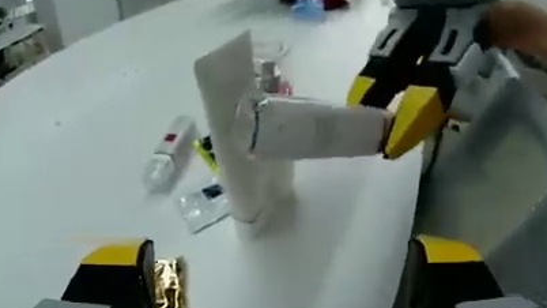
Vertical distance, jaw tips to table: 134 mm
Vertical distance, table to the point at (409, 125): 154 mm
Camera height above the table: 246 mm
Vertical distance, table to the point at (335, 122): 165 mm
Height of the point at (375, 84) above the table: 153 mm
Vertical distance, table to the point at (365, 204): 0 mm
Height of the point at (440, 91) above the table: 169 mm
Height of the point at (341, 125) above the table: 161 mm
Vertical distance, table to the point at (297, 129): 169 mm
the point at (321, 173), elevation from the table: 0 mm
